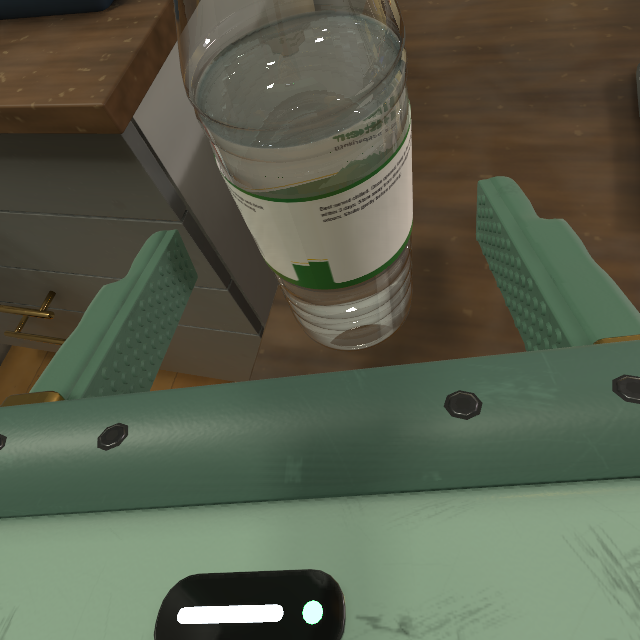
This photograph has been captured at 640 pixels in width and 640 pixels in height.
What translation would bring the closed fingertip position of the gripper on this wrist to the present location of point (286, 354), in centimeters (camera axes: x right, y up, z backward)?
(-1.9, -4.7, -8.5)

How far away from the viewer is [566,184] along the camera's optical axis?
0.829 ft

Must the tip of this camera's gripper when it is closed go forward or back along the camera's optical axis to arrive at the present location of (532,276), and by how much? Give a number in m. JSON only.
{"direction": "back", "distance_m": 0.053}

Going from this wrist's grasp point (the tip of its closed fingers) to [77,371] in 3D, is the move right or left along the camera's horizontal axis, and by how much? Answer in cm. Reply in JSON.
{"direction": "left", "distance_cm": 5.6}

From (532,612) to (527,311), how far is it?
0.074 meters

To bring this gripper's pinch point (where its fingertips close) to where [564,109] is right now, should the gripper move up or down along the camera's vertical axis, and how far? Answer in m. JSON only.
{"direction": "up", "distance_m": 0.101}

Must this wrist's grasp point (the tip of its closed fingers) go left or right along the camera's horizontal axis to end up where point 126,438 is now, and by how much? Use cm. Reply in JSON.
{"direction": "left", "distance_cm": 3.0}

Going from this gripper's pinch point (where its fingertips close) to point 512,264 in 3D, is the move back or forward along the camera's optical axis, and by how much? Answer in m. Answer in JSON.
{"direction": "back", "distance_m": 0.041}

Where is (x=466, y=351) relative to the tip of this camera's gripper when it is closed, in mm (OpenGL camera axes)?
(69, -44, -68)

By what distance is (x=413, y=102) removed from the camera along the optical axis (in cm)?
30.8

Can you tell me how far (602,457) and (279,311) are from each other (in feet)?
0.676

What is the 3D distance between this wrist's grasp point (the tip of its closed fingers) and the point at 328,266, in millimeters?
14

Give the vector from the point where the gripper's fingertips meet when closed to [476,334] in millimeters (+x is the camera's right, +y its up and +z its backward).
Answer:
(75, -36, -71)

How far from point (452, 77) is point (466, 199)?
111mm

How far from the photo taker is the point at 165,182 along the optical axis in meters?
0.407

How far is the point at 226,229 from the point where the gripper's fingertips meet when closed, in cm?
39.6

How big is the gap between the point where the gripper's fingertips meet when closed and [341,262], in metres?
0.014

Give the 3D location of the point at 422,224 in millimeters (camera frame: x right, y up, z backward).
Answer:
(59, 55, -258)

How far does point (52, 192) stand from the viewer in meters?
0.442

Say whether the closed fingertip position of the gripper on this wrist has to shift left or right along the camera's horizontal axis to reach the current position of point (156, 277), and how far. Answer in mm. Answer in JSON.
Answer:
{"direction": "left", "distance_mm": 50}
